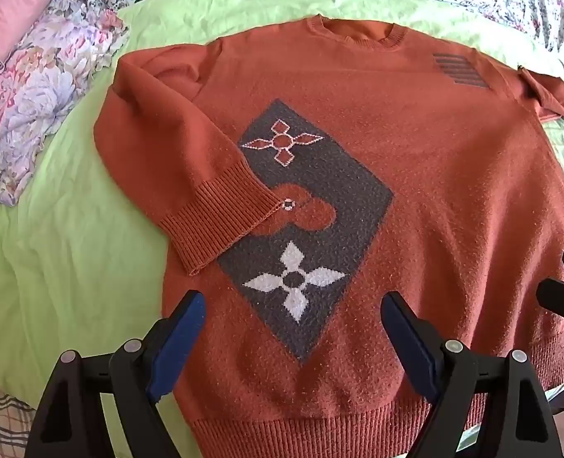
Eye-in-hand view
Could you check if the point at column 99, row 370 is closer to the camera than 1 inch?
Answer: Nope.
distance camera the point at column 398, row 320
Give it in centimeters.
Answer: 9.0
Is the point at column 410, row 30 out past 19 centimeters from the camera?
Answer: Yep.
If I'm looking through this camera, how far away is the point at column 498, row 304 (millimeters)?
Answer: 163
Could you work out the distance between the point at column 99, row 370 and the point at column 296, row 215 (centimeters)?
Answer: 16.8
